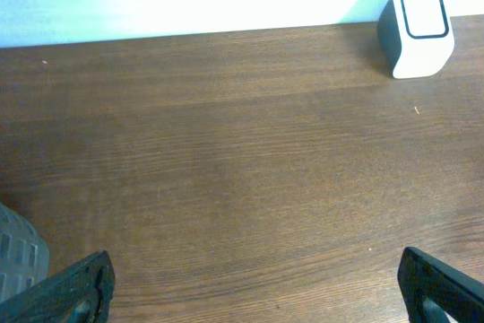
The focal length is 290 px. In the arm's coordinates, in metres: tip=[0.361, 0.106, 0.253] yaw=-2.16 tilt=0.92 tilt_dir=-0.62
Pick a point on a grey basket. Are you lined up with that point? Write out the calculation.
Grey basket: pixel (9, 249)
Where the gripper would land, going straight down: (245, 294)
Offset right in the picture ≈ -0.214 m
Offset up in the picture ≈ 0.029 m
Picture right, in the arm's axes = (cos(yaw), sin(yaw)) = (cos(-2.16), sin(-2.16)) = (-0.556, -0.831)
Picture up, in the arm's axes = (-sin(yaw), cos(yaw)) = (0.831, -0.556)
Move = offset right · picture right + offset up · picture up = -0.214 · (-0.556, -0.831) + 0.029 · (0.831, -0.556) = (0.143, 0.162) m
New position = tip + move = (0.361, 0.106) + (0.143, 0.162) = (0.504, 0.268) m
Length of the move = √(0.143² + 0.162²) = 0.216 m
Lined up (within 0.02 m)? 0.216 ≥ 0.02, so no
